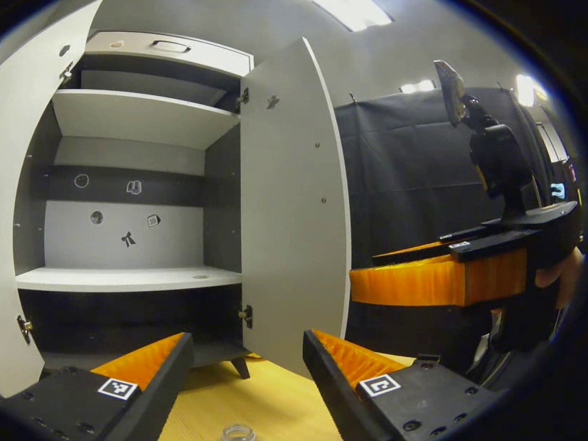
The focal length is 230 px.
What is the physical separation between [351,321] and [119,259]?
3.739 feet

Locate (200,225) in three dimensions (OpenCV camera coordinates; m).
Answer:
(-0.304, 0.016, 0.694)

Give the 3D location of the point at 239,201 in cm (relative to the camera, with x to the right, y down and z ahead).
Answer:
(-12.4, -5.0, 51.5)

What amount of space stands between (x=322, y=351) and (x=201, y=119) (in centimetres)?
62.7

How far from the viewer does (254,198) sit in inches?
17.89

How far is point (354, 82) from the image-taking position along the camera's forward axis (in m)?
1.26

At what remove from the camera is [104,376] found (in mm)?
50

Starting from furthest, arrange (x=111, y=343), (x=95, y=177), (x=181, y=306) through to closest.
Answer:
(x=181, y=306) > (x=95, y=177) > (x=111, y=343)

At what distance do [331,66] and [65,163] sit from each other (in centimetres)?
181.0

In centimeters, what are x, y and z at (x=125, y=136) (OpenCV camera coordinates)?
(-49.3, -30.5, 50.7)

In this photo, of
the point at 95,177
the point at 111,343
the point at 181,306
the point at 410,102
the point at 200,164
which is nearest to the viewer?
the point at 111,343

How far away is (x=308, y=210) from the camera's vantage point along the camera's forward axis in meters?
0.35

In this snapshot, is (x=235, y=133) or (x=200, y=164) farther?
(x=200, y=164)

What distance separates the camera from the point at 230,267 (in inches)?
21.47

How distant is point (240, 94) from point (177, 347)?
645mm

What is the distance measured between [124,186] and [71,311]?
1.539 feet

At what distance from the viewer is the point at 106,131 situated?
444 mm

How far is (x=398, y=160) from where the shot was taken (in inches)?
42.34

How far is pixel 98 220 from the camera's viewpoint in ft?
1.51

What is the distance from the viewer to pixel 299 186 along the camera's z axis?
36.4 centimetres

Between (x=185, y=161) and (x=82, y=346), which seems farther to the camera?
(x=185, y=161)

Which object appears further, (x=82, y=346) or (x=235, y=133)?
(x=235, y=133)

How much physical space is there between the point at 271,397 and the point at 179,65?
3.374 ft
